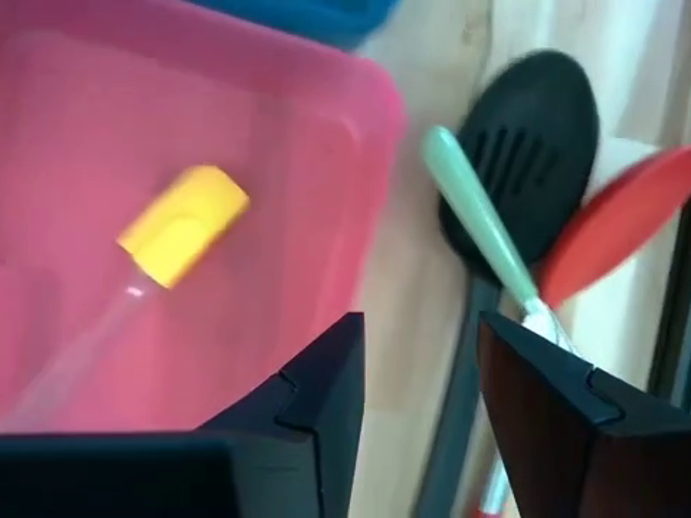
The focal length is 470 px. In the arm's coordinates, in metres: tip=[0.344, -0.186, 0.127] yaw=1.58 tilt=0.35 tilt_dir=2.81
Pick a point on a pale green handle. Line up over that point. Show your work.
Pale green handle: at (449, 166)
Spot straight below the gripper: (374, 280)
Gap right in the picture ≈ 0.030 m
Gap up in the picture ≈ 0.055 m
Picture right, in the arm's axes = (cos(yaw), sin(yaw)) = (cos(1.58), sin(1.58)) = (-0.009, 1.000)
Picture up, in the arm's axes = (-sin(yaw), cos(yaw)) = (-1.000, -0.009)
Move = gap right * picture right + gap up * picture up = 0.030 * (-0.009, 1.000) + 0.055 * (-1.000, -0.009) = (-0.055, 0.030) m
Goal = tip + move = (0.344, -0.186) + (-0.055, 0.030) = (0.289, -0.156) m
Length of the move = sqrt((-0.055)^2 + 0.030^2) = 0.063 m
Already lined up (within 0.02 m)? 0.063 >= 0.02, so no
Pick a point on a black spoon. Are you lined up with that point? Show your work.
Black spoon: at (529, 130)
Spot straight below the gripper: (374, 280)
Gap right in the picture ≈ 0.071 m
Gap up in the picture ≈ 0.073 m
Picture right, in the arm's axes = (cos(yaw), sin(yaw)) = (cos(1.58), sin(1.58)) = (-0.009, 1.000)
Picture up, in the arm's axes = (-sin(yaw), cos(yaw)) = (-1.000, -0.009)
Move = gap right * picture right + gap up * picture up = 0.071 * (-0.009, 1.000) + 0.073 * (-1.000, -0.009) = (-0.074, 0.070) m
Goal = tip + move = (0.344, -0.186) + (-0.074, 0.070) = (0.270, -0.116) m
Length of the move = sqrt((-0.074)^2 + 0.070^2) = 0.102 m
Lined up (within 0.02 m)? 0.102 >= 0.02, so no
